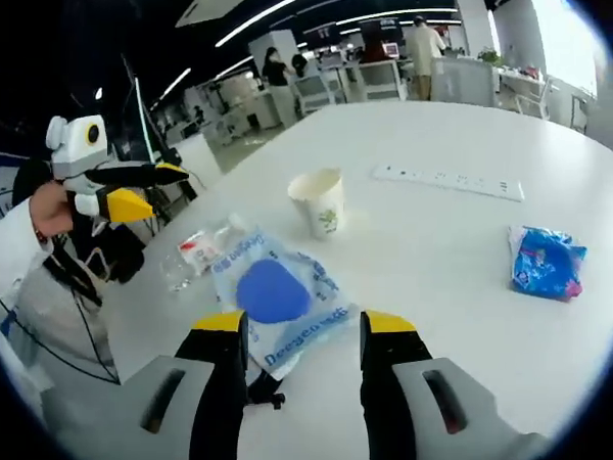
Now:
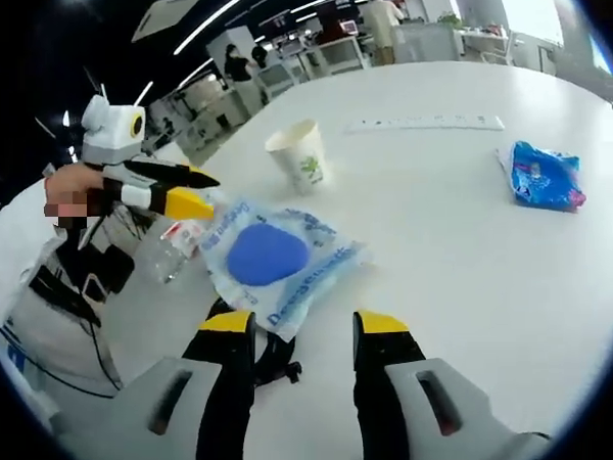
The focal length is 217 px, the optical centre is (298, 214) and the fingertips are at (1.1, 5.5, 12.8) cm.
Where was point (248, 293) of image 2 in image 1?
[253, 329]
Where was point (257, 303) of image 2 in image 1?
[258, 340]
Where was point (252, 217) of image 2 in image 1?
[265, 251]
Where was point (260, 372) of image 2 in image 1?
[252, 394]
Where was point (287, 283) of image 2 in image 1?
[287, 328]
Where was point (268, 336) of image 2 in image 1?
[262, 370]
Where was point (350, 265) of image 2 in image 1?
[344, 328]
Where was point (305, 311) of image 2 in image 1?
[297, 359]
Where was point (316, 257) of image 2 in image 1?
[317, 308]
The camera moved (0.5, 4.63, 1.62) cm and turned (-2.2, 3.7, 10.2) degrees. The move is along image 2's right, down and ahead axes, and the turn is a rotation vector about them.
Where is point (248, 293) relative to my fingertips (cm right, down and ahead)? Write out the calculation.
Match in image 1: (253, 329)
Lens distortion: too large to triangulate
Depth: about 18.6 cm
Right of the camera: about -4.5 cm
Down from the camera: about 7.2 cm
Offset = (right, down, depth) - fingertips = (-4.5, 7.2, 18.6) - (1.1, 5.5, 12.8) = (-5.6, 1.7, 5.8) cm
If I closed now, would that point be between the fingertips? no
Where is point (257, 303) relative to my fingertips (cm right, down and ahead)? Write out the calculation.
Match in image 1: (258, 340)
Lens distortion: too large to triangulate
Depth: about 16.8 cm
Right of the camera: about -3.4 cm
Down from the camera: about 7.3 cm
Offset = (right, down, depth) - fingertips = (-3.4, 7.3, 16.8) - (1.1, 5.5, 12.8) = (-4.5, 1.8, 4.0) cm
If I closed now, would that point be between the fingertips? no
